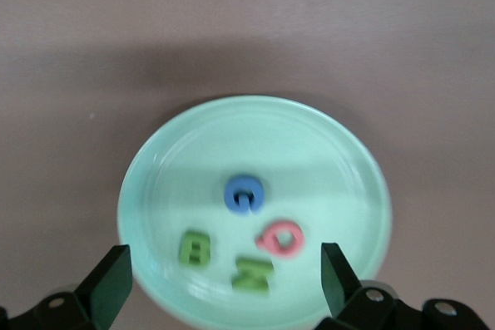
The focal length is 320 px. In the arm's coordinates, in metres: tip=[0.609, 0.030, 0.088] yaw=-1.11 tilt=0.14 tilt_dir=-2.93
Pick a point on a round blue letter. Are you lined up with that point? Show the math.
Round blue letter: pixel (245, 194)
Going straight down, the gripper lands at: (236, 181)
Offset right in the picture ≈ 0.007 m
Offset up in the picture ≈ -0.011 m
Picture right, in the arm's axes = (cos(yaw), sin(yaw)) = (cos(-1.11), sin(-1.11)) = (0.445, -0.896)
Picture up, in the arm's axes = (-sin(yaw), cos(yaw)) = (0.896, 0.445)
Move = offset right × picture right + offset up × picture up = 0.007 × (0.445, -0.896) + (-0.011) × (0.896, 0.445) = (-0.007, -0.011) m
Goal = tip + move = (0.609, 0.030) + (-0.007, -0.011) = (0.602, 0.019) m
Distance to move = √((-0.007)² + (-0.011)²) = 0.013 m
Lined up (within 0.02 m)? 0.013 < 0.02, so yes
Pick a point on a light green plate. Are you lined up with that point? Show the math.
Light green plate: pixel (329, 156)
Going straight down, the gripper lands at: (236, 181)
Offset right in the picture ≈ 0.070 m
Offset up in the picture ≈ 0.020 m
Picture right, in the arm's axes = (cos(yaw), sin(yaw)) = (cos(-1.11), sin(-1.11)) = (0.445, -0.896)
Picture up, in the arm's axes = (-sin(yaw), cos(yaw)) = (0.896, 0.445)
Move = offset right × picture right + offset up × picture up = 0.070 × (0.445, -0.896) + 0.020 × (0.896, 0.445) = (0.049, -0.054) m
Goal = tip + move = (0.609, 0.030) + (0.049, -0.054) = (0.658, -0.024) m
Distance to move = √(0.049² + (-0.054)²) = 0.073 m
Lined up (within 0.02 m)? 0.073 ≥ 0.02, so no
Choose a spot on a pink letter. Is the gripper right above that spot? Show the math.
Pink letter: pixel (280, 238)
Going straight down, the gripper lands at: (236, 181)
Offset right in the picture ≈ 0.035 m
Offset up in the picture ≈ -0.052 m
Picture right, in the arm's axes = (cos(yaw), sin(yaw)) = (cos(-1.11), sin(-1.11)) = (0.445, -0.896)
Picture up, in the arm's axes = (-sin(yaw), cos(yaw)) = (0.896, 0.445)
Move = offset right × picture right + offset up × picture up = 0.035 × (0.445, -0.896) + (-0.052) × (0.896, 0.445) = (-0.031, -0.055) m
Goal = tip + move = (0.609, 0.030) + (-0.031, -0.055) = (0.578, -0.025) m
Distance to move = √((-0.031)² + (-0.055)²) = 0.063 m
Lined up (within 0.02 m)? 0.063 ≥ 0.02, so no
